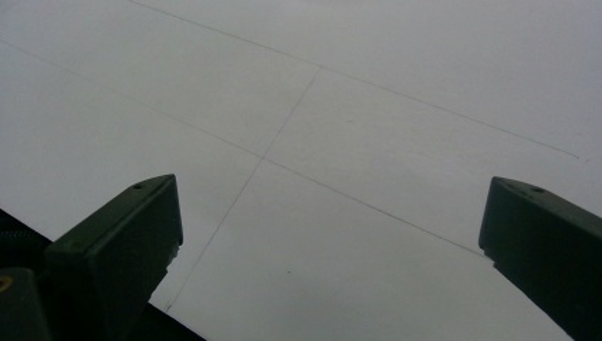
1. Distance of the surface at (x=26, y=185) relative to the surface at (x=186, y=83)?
0.131m
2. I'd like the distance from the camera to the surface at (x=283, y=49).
0.258m
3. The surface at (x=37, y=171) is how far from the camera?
0.214m
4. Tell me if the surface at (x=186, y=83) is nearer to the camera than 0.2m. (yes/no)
no
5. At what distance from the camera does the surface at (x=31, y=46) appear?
0.270m
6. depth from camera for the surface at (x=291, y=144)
0.217m
